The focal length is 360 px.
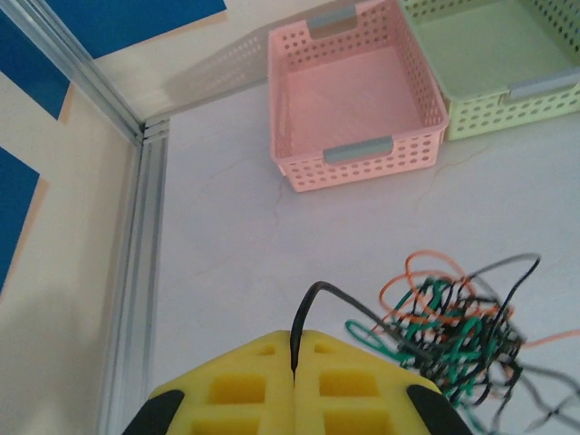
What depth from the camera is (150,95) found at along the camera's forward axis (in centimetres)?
68.6

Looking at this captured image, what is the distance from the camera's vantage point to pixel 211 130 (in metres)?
0.625

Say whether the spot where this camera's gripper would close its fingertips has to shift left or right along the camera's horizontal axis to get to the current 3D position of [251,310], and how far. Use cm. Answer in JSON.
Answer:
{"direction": "left", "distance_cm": 4.9}

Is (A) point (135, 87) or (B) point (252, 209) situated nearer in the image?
(B) point (252, 209)

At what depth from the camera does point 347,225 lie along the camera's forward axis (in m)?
0.456

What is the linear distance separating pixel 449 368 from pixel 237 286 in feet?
0.844

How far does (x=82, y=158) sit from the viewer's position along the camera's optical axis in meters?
0.568

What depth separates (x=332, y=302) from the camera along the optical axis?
410 mm

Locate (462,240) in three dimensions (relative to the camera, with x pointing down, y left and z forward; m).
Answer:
(0.027, -0.196, 0.404)

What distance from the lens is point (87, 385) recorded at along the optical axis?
0.462 metres

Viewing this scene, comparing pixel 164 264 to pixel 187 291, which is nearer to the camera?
pixel 187 291

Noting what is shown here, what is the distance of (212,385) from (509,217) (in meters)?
0.427

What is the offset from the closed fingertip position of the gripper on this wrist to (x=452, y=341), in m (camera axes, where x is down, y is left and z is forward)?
(0.072, -0.138, 0.211)

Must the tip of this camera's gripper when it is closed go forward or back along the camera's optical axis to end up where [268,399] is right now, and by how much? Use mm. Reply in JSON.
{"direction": "back", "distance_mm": 31}

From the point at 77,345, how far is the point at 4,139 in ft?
0.911

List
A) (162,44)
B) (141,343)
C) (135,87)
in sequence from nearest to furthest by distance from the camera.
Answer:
1. (141,343)
2. (162,44)
3. (135,87)

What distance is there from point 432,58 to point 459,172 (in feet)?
0.727

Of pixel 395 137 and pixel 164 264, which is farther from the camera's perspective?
pixel 164 264

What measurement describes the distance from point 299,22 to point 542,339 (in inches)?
21.11

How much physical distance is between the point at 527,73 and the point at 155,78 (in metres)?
0.607

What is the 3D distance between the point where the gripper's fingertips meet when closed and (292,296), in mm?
339

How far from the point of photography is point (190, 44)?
2.015ft

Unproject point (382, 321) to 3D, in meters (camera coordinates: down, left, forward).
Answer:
(0.106, -0.094, 0.361)

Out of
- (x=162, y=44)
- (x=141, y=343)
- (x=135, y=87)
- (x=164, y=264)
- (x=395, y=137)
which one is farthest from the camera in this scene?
(x=135, y=87)

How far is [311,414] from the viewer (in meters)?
0.057

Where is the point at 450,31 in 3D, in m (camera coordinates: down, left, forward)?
(-0.304, -0.263, 0.578)

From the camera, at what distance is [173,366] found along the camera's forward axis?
423 mm
